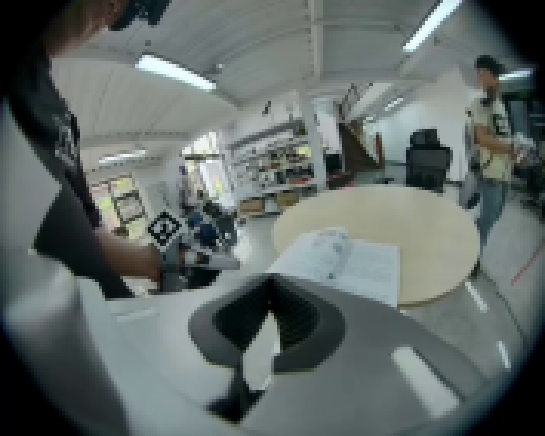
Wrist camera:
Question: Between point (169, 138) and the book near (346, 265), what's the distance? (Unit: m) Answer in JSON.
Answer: {"result_m": 4.40}

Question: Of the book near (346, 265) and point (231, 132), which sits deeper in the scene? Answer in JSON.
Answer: {"result": "point (231, 132)"}

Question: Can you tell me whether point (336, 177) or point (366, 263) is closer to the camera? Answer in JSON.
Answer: {"result": "point (366, 263)"}

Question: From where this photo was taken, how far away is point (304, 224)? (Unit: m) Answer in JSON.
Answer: {"result_m": 0.61}

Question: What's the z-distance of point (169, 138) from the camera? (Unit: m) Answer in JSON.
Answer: {"result_m": 2.63}

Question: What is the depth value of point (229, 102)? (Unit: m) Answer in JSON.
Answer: {"result_m": 2.13}

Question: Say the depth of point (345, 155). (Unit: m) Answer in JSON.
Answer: {"result_m": 5.04}

